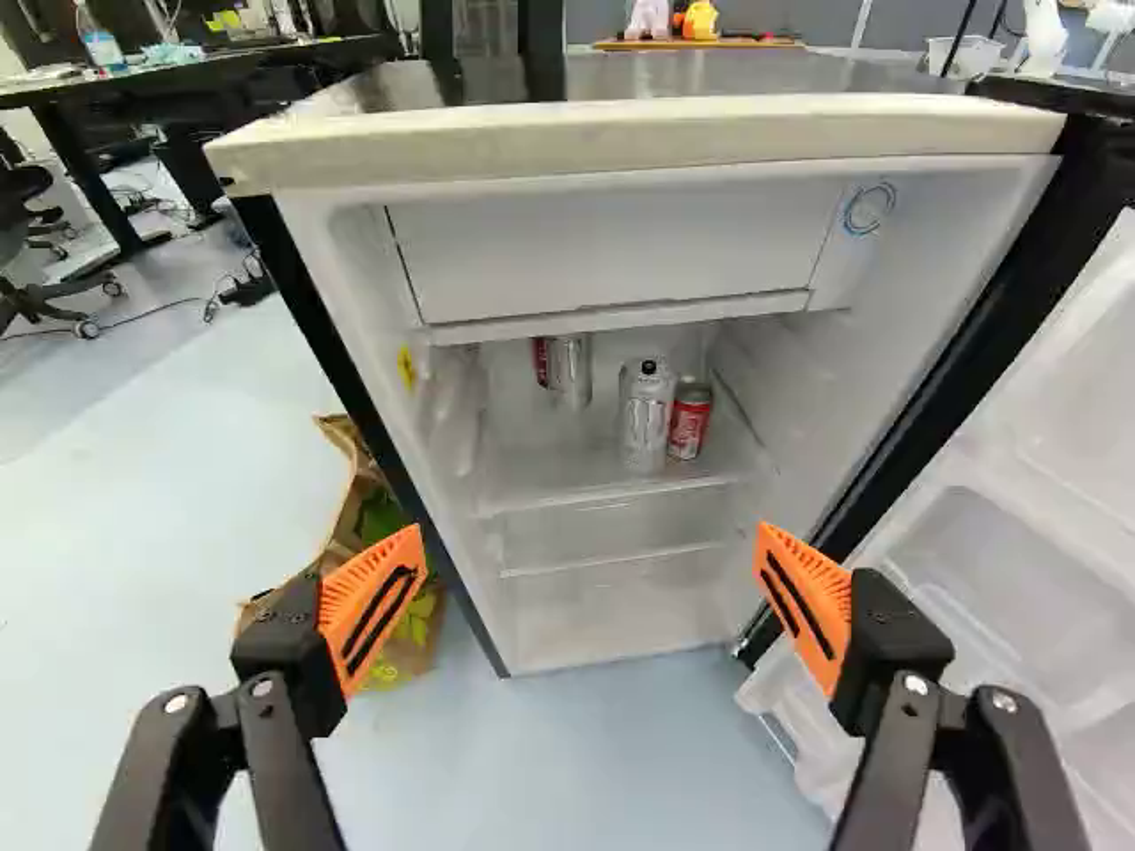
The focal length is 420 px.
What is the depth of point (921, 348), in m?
0.326
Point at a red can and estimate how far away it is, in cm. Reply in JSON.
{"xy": [690, 421], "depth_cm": 52.4}
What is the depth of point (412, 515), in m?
0.385
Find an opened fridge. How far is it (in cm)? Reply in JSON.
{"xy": [637, 146], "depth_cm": 19.7}
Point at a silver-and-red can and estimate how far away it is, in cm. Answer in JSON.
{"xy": [568, 369], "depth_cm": 58.6}
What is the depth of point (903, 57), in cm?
219.8
